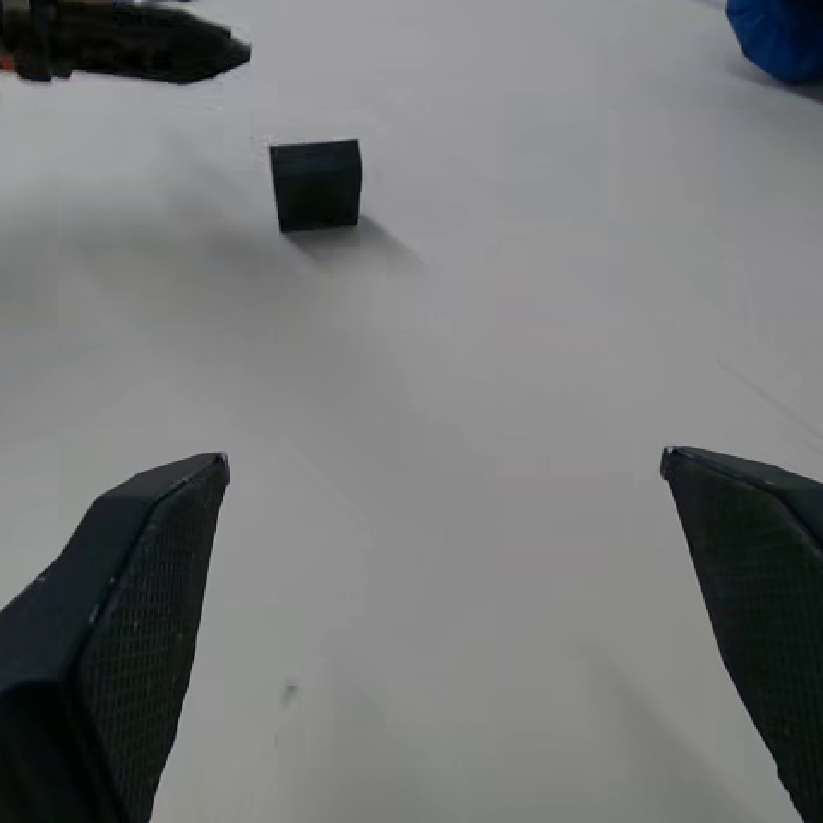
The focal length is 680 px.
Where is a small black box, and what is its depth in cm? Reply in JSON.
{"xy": [316, 175], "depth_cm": 34.3}
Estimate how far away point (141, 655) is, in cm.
6.9
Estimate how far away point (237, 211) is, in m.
0.384
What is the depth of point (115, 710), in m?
0.064
